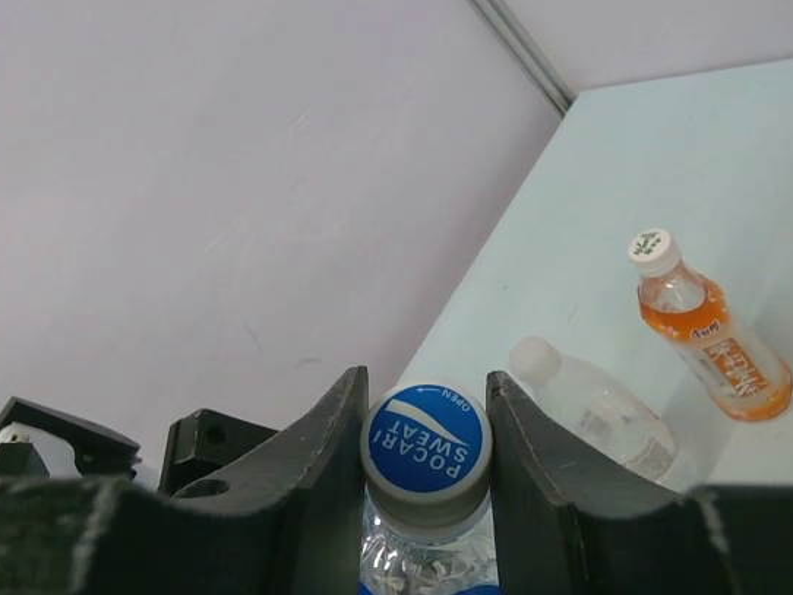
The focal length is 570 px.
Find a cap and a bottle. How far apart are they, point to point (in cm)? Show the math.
Cap: at (653, 249), depth ~ 37.2 cm
Bottle: at (682, 303), depth ~ 38.4 cm
Difference across the image ~ 4.3 cm
Depth difference = 38.4 - 37.2 = 1.2 cm
Straight-line distance = sqrt(difference across the image**2 + depth difference**2) = sqrt(4.3**2 + 1.2**2) = 4.5 cm
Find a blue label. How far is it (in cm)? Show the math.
Location: (425, 431)
Edge pixels: (369, 438), (483, 438)
Size in the image = 483 - 369 = 114 px
Real size ~ 2.4 cm
Distance from the camera = focal length * real size / size in the image = 570 * 2.4 / 114 = 12.0 cm
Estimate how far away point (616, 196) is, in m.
0.758
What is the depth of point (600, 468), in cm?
8.4
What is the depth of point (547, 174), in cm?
89.8
